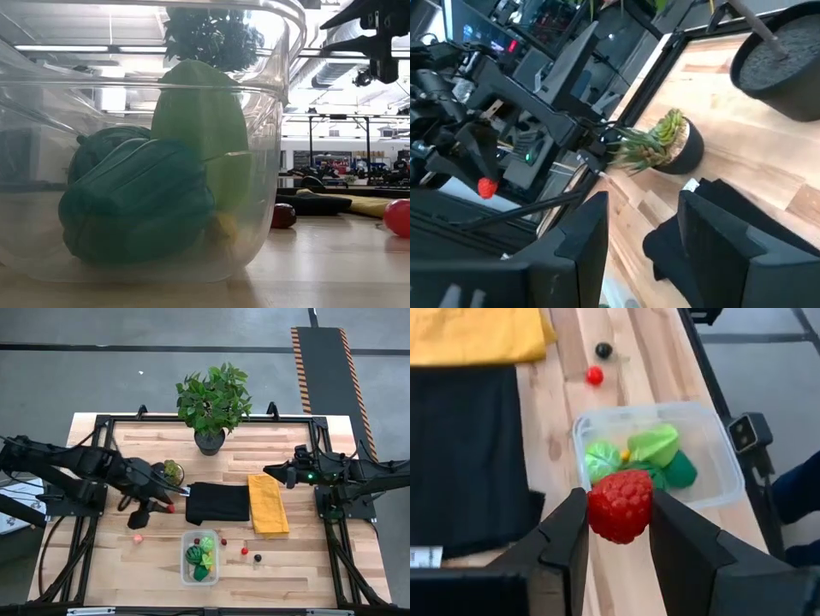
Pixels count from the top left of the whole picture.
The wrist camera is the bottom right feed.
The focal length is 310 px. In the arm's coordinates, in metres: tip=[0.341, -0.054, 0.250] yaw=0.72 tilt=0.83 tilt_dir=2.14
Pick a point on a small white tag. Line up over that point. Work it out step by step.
Small white tag: pixel (425, 556)
Spot straight below the gripper: (623, 505)
Error right in the picture: about -0.146 m
Error up in the picture: about 0.015 m (as if seen from straight overhead; perspective puts the point's pixel below the landing spot)
Picture right, in the arm's axes = (cos(yaw), sin(yaw)) = (cos(0.72), sin(0.72)) = (0.752, 0.659)
Picture up, in the arm's axes = (-sin(yaw), cos(yaw)) = (-0.659, 0.752)
Move = error right * picture right + error up * picture up = -0.146 * (0.752, 0.659) + 0.015 * (-0.659, 0.752) = (-0.120, -0.085) m
Goal = tip + move = (0.341, -0.054) + (-0.120, -0.085) = (0.221, -0.139) m
Length of the move = sqrt((-0.120)^2 + (-0.085)^2) = 0.147 m
Lined up already (within 0.02 m)? 0.147 >= 0.02, so no
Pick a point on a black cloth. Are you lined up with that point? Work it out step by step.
Black cloth: pixel (457, 458)
Spot straight below the gripper: (623, 505)
Error right in the picture: about -0.135 m
Error up in the picture: about 0.128 m
Picture right, in the arm's axes = (cos(yaw), sin(yaw)) = (cos(0.72), sin(0.72)) = (0.752, 0.659)
Picture up, in the arm's axes = (-sin(yaw), cos(yaw)) = (-0.659, 0.752)
Move = error right * picture right + error up * picture up = -0.135 * (0.752, 0.659) + 0.128 * (-0.659, 0.752) = (-0.186, 0.007) m
Goal = tip + move = (0.341, -0.054) + (-0.186, 0.007) = (0.155, -0.047) m
Length of the move = sqrt((-0.186)^2 + 0.007^2) = 0.186 m
Lined up (within 0.02 m)? 0.186 >= 0.02, so no
